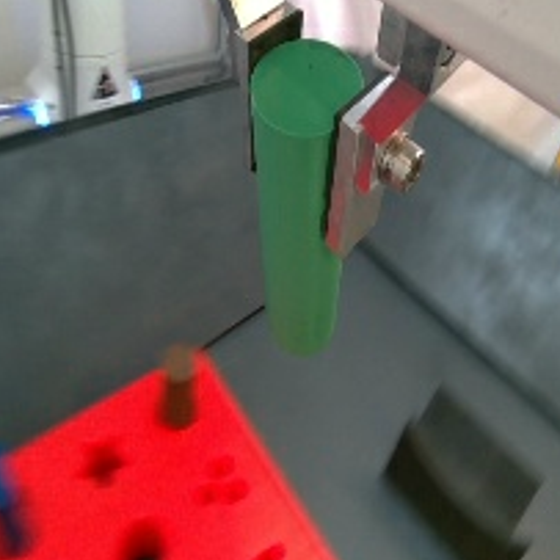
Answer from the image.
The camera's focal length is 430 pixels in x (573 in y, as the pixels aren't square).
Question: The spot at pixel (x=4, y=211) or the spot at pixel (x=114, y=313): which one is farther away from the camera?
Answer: The spot at pixel (x=114, y=313).

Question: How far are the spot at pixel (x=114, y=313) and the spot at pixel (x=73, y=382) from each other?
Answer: 6.2 centimetres.

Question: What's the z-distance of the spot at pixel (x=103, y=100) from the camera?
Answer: 59.2 centimetres.

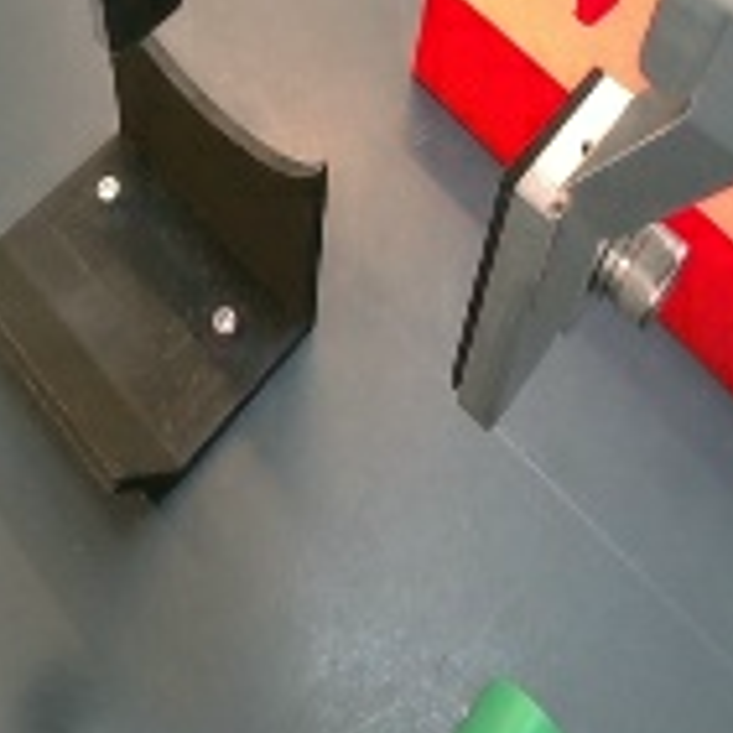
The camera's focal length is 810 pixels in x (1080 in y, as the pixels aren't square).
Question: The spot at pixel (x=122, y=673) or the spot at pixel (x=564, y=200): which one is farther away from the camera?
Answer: The spot at pixel (x=122, y=673).

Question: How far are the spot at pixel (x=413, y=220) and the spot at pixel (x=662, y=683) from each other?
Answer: 17.2 centimetres.

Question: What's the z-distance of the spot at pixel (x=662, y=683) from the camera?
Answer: 30.0 centimetres.

